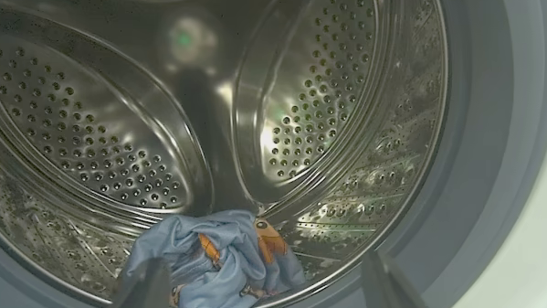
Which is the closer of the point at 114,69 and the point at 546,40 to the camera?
the point at 546,40

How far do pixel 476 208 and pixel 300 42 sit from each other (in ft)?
1.166

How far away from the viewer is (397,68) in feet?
1.870

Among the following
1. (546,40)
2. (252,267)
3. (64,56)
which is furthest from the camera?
(64,56)

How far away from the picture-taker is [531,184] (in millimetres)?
245

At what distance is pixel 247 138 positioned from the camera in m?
0.582

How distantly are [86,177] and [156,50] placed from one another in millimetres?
192

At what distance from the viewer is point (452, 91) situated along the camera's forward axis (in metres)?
0.280

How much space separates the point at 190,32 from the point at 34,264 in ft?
1.015

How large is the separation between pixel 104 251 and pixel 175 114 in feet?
0.613

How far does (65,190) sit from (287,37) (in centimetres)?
33.7

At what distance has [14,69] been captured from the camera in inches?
20.15

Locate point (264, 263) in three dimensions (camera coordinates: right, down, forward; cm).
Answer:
(-0.8, 9.1, 36.1)

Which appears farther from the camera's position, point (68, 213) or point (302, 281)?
point (68, 213)

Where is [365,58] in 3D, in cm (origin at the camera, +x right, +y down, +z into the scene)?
(11.7, -12.0, 58.6)

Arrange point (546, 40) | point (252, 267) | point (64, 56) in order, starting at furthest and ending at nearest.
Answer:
point (64, 56) > point (252, 267) > point (546, 40)

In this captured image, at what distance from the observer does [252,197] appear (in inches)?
24.47

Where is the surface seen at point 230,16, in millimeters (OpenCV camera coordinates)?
(-47, -148, 513)

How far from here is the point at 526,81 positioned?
0.218m

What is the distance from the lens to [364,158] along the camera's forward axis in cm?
58.9

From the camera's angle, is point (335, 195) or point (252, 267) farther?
point (335, 195)

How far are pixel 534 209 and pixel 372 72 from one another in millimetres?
362

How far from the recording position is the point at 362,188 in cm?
55.7
